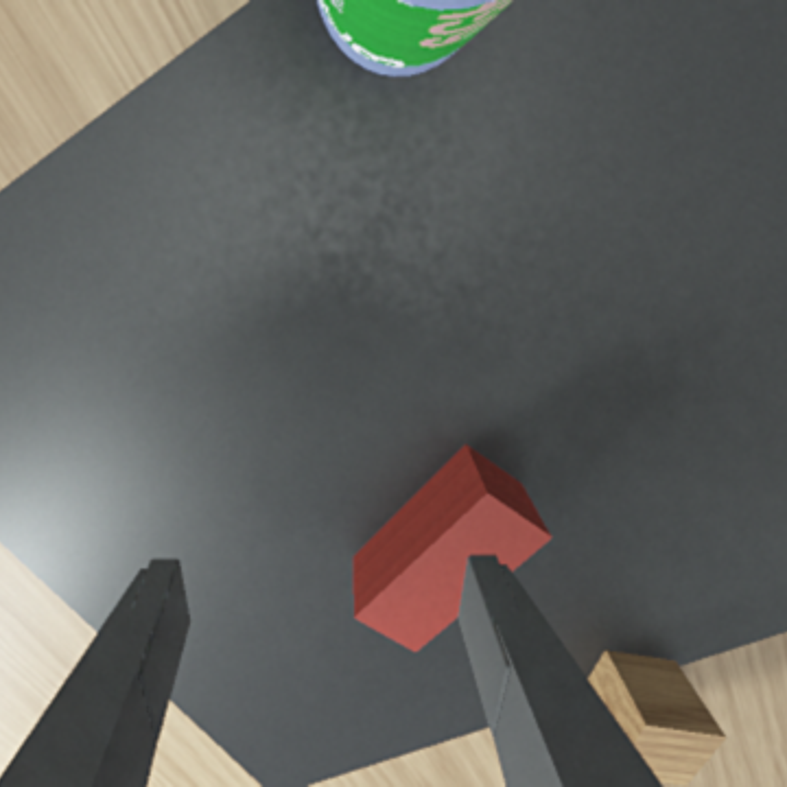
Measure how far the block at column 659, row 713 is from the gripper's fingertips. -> 17.5 centimetres
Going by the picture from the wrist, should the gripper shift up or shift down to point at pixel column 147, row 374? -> up
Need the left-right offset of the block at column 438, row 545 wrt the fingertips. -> 3.7 centimetres right
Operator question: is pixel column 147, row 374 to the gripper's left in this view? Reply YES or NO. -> YES
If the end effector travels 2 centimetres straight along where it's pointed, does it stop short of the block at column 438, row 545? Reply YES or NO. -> YES
